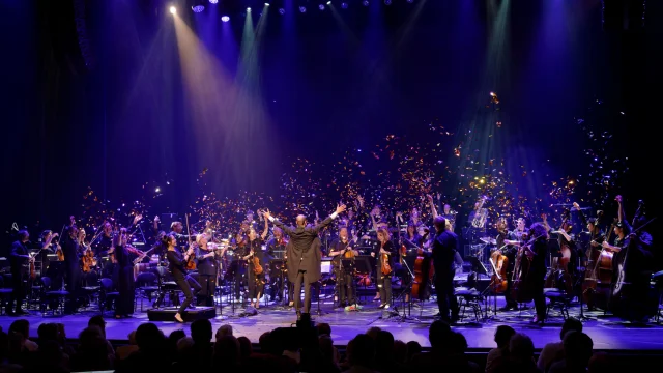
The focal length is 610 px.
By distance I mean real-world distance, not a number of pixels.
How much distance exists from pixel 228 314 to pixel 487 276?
5865 mm

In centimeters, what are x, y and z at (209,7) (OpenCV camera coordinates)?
(-398, -584, 1997)

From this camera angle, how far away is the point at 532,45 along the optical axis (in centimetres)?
1845

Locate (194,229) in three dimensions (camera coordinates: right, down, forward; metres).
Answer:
(-4.05, 1.27, 18.02)

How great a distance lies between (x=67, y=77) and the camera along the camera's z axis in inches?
701

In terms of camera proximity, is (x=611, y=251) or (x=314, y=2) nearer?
(x=611, y=251)

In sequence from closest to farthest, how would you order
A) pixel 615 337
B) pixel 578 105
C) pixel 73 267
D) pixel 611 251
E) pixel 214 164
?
pixel 615 337 < pixel 611 251 < pixel 73 267 < pixel 578 105 < pixel 214 164

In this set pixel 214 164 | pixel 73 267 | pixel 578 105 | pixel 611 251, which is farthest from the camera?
pixel 214 164

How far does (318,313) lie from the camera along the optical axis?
12.7 meters

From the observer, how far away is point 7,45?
15.6 metres

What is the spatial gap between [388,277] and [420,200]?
445 centimetres

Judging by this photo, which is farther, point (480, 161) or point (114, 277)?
point (480, 161)

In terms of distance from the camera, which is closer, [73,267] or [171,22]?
[73,267]

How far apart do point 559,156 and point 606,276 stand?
24.4 feet

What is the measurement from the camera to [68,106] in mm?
17906

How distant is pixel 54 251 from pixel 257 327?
724cm

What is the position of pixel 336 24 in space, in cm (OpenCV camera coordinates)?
(15, -532, 2005)

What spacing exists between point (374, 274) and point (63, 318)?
706 cm

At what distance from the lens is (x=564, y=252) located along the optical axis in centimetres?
1252

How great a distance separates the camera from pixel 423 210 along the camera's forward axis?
16828 millimetres

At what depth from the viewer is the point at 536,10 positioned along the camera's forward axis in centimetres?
1828

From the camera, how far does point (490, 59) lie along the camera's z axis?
61.9ft

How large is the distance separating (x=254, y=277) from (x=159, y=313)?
8.81 feet
